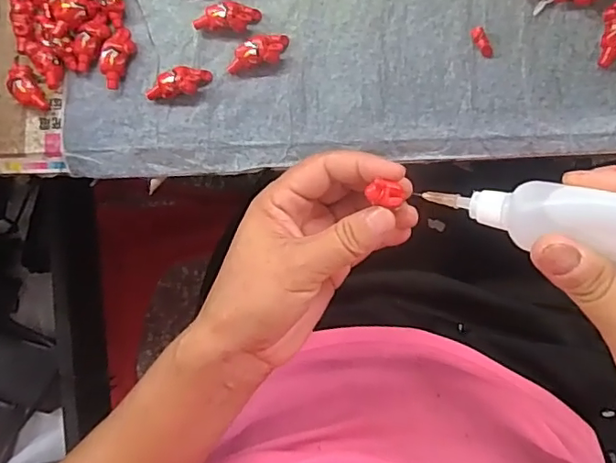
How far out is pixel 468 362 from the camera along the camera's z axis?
38.0cm

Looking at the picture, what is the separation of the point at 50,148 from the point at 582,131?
0.346m

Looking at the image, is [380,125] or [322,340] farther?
[322,340]

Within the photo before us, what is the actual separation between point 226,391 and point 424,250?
0.362 m

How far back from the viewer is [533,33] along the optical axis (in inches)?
11.84

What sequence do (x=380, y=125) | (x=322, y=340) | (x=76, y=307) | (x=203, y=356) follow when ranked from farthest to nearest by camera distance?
(x=76, y=307), (x=322, y=340), (x=380, y=125), (x=203, y=356)

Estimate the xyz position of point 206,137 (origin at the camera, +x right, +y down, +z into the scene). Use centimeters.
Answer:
(-6.6, -6.3, 34.1)

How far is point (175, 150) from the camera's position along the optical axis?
0.348 m

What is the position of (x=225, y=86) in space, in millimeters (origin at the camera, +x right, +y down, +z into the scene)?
(-54, -97, 339)

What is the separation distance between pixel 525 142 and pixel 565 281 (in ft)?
0.404

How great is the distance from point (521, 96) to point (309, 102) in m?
0.131

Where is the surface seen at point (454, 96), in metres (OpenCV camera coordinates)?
(0.091, -0.084, 0.312)

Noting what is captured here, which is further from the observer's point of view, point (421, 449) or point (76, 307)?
point (76, 307)

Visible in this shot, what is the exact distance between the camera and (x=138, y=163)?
355 millimetres

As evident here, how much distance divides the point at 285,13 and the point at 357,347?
24.0 cm

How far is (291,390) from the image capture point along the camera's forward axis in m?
0.377

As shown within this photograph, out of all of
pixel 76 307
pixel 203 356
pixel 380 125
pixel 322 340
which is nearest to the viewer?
pixel 203 356

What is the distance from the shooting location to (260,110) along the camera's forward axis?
0.335 metres

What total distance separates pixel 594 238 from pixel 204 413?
8.66 inches

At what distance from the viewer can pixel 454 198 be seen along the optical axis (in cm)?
24.9

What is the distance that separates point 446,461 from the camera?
32.8 centimetres

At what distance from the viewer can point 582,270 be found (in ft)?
0.689

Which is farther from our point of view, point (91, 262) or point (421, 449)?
point (91, 262)
